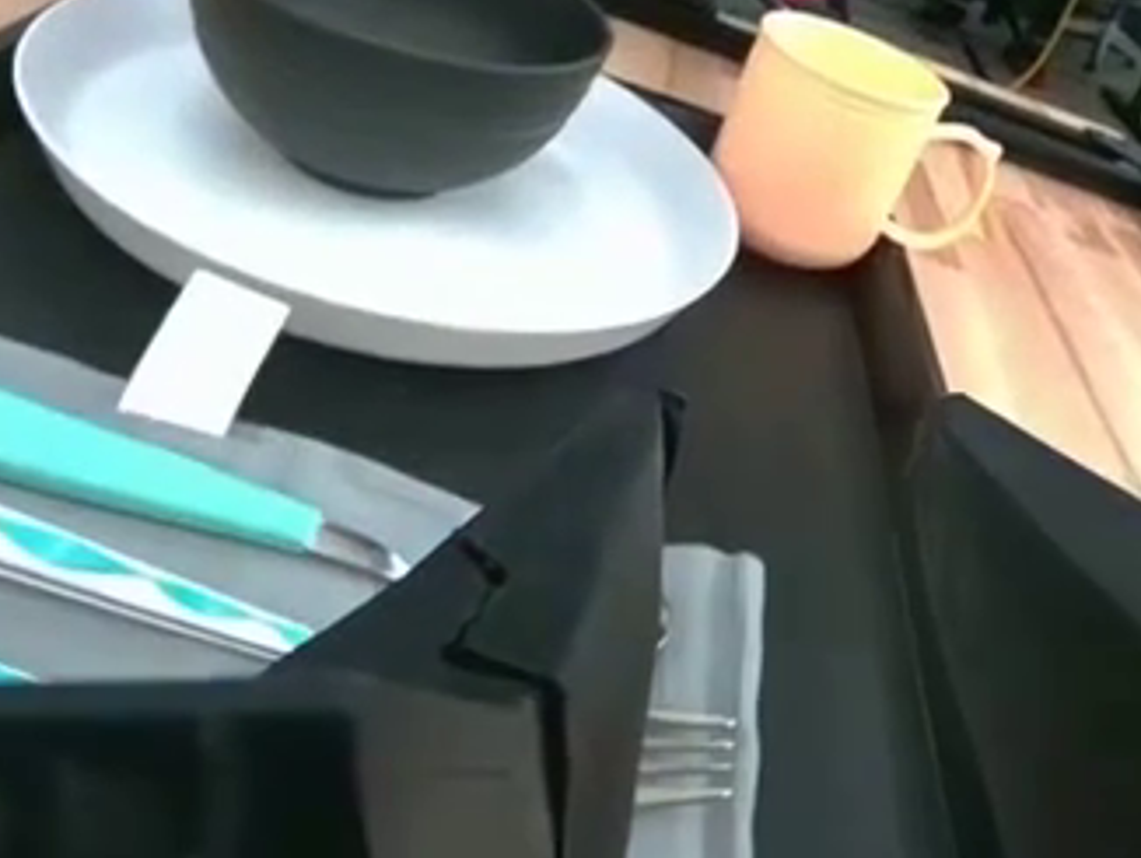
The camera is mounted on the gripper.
- how wide the small white tag located at (211, 341) is?
A. 4.1 centimeters
B. 2.6 centimeters
- B.
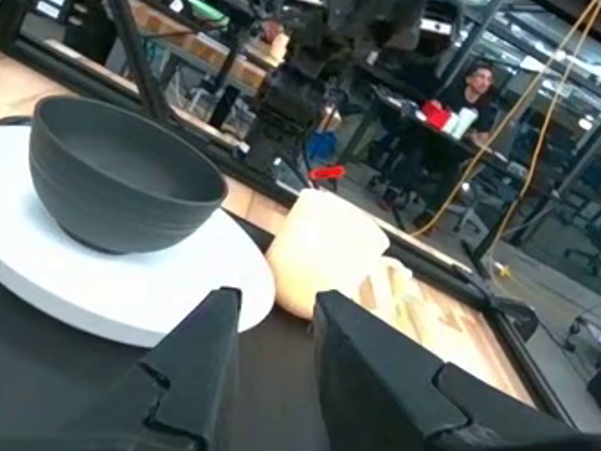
- how wide the dark bowl is?
A. 8.7 centimeters
B. 27.4 centimeters
C. 12.8 centimeters
D. 18.7 centimeters
- C.
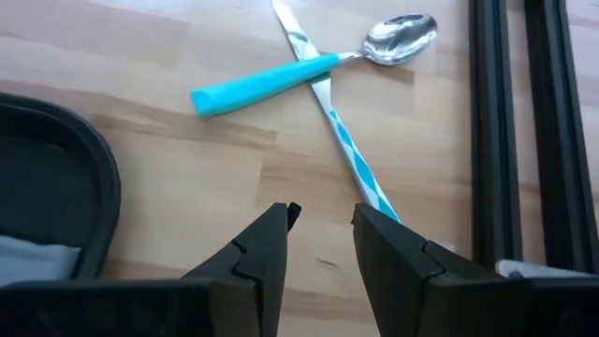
- how wide the teal handle located at (219, 98) is?
- 1.7 centimeters
